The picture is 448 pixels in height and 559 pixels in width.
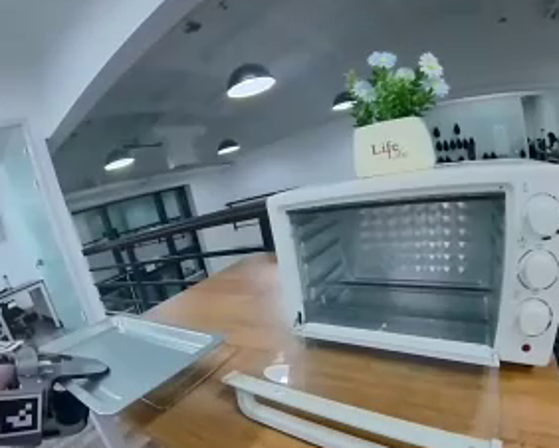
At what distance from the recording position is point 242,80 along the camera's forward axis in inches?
123.53

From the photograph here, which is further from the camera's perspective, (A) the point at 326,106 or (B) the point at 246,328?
(A) the point at 326,106

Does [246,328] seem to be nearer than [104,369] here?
No

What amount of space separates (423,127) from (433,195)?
12.5 centimetres

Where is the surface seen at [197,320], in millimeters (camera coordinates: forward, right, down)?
(741, -211, 249)

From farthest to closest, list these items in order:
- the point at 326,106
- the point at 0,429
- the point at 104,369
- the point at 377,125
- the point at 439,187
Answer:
1. the point at 326,106
2. the point at 377,125
3. the point at 439,187
4. the point at 104,369
5. the point at 0,429

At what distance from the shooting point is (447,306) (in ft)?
1.81

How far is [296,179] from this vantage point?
6224mm

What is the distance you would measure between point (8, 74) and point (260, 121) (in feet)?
14.65

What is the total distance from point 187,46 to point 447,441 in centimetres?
425.1

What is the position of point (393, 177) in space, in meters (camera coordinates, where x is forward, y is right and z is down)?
(0.443, 0.159, -0.068)

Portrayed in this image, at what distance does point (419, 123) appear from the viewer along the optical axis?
0.48 m

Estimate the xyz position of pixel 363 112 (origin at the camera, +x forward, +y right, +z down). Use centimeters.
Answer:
(49.5, 13.4, -17.5)

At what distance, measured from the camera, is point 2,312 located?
8.938ft

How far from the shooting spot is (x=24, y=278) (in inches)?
118.33

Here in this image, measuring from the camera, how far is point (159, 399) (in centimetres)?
41.9

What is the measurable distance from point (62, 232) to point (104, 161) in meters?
2.60

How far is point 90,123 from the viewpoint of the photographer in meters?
4.34

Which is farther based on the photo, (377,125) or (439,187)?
(377,125)

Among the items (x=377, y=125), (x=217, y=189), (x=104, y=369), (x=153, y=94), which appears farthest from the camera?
(x=217, y=189)

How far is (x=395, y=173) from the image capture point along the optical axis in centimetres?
44.4

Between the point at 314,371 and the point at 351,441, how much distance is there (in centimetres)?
17.3

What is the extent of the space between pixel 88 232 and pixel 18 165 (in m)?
2.32
